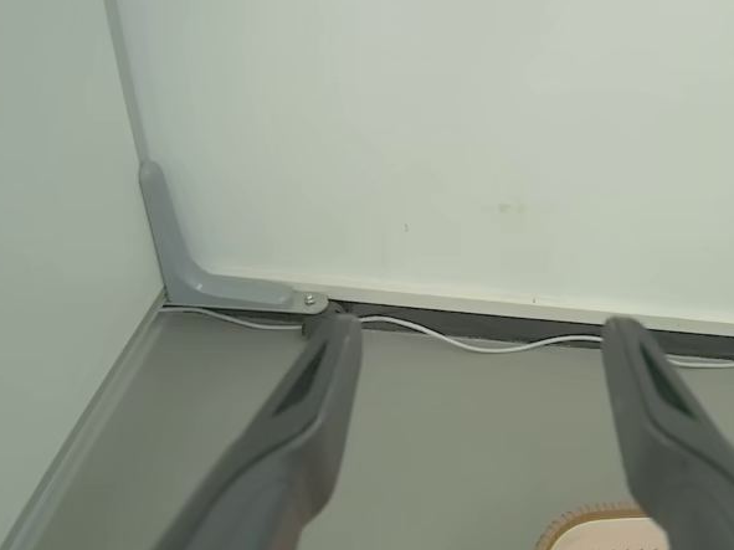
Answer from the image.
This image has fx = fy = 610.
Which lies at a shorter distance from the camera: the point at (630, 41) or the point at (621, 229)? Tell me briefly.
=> the point at (630, 41)
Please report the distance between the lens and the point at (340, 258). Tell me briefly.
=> Roughly 69.1 centimetres from the viewpoint.
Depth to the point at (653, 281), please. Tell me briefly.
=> 66.9 centimetres.
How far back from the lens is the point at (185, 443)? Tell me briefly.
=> Somewhere near 59.4 centimetres.
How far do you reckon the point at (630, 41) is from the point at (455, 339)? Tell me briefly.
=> Close to 36.7 centimetres.
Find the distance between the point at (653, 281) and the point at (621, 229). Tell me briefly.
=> Straight line: 8.5 centimetres.
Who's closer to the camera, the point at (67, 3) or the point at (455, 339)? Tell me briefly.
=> The nearer one is the point at (67, 3).
